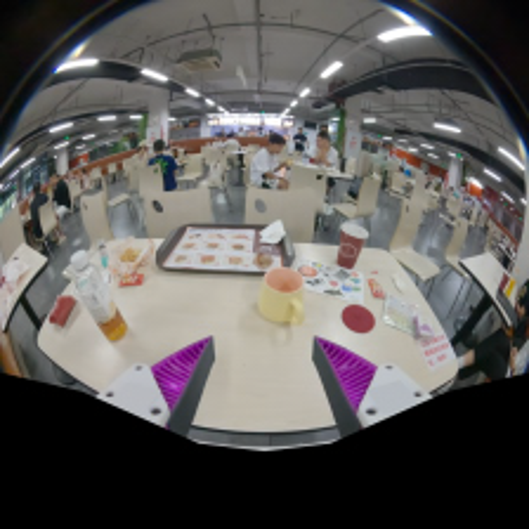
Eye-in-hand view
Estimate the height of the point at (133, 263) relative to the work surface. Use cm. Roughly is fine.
Relative to the work surface, the height of the point at (133, 263) is 4 centimetres.
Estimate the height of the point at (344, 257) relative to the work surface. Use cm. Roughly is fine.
The point at (344, 257) is 3 centimetres above the work surface.
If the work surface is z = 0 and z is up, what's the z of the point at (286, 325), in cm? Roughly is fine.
The point at (286, 325) is 0 centimetres above the work surface.
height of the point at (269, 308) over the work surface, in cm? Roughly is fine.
Relative to the work surface, the height of the point at (269, 308) is 4 centimetres.
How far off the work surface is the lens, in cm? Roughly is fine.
The lens's height over the work surface is 35 centimetres.
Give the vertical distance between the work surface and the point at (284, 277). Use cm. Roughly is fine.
The point at (284, 277) is 7 centimetres above the work surface.
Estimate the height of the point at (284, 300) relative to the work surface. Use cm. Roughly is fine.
The point at (284, 300) is 7 centimetres above the work surface.
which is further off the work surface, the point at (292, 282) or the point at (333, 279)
Of the point at (292, 282) and the point at (333, 279), the point at (292, 282) is higher.
